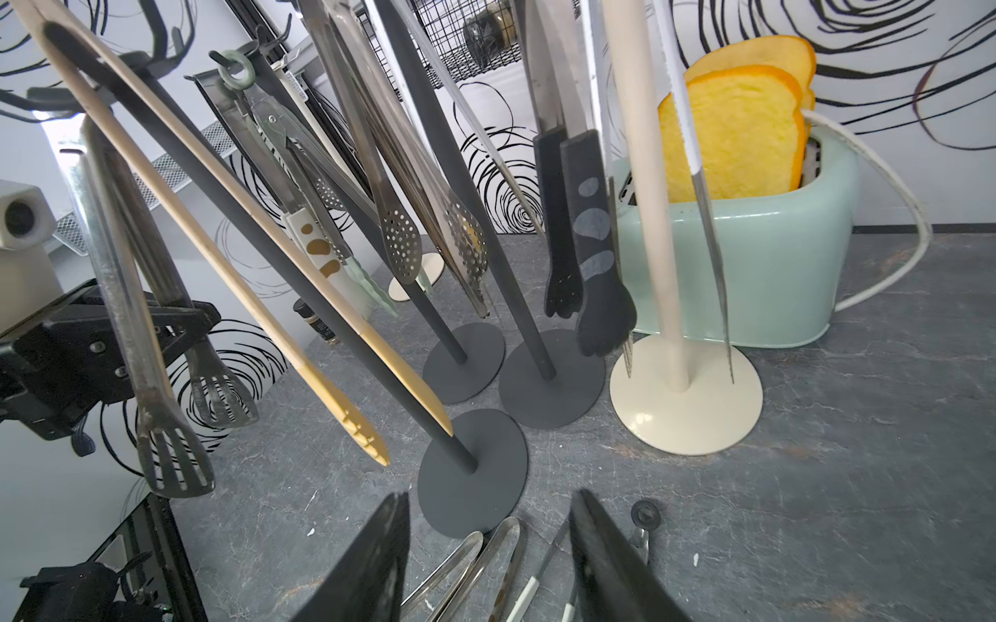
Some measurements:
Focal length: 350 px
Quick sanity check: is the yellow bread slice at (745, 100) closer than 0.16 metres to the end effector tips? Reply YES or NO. NO
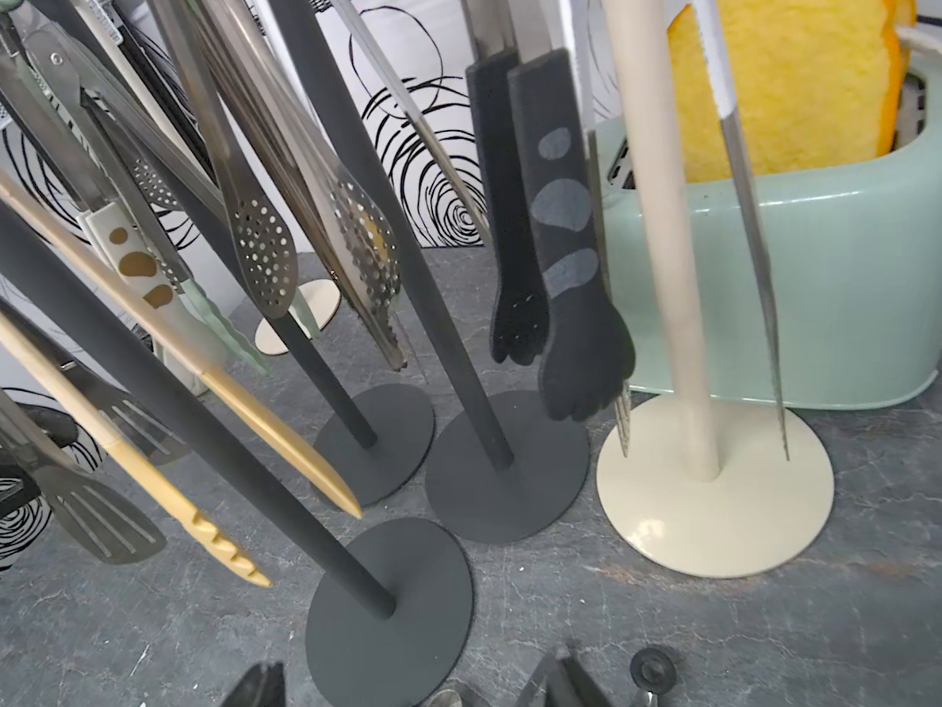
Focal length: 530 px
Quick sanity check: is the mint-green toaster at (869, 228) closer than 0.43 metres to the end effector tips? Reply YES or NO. YES
